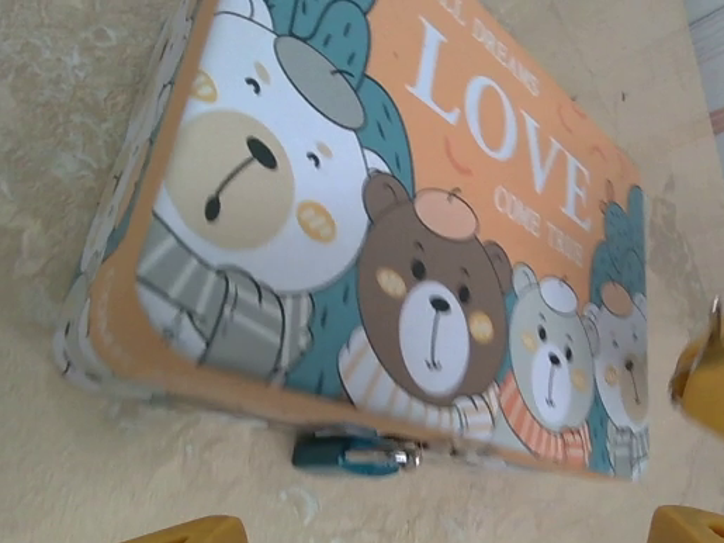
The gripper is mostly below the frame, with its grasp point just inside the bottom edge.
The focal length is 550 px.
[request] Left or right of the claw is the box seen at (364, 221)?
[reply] left
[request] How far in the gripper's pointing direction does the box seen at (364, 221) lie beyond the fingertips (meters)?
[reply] 0.049
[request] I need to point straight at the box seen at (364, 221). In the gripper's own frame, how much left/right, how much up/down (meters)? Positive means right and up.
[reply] [-0.019, 0.042]
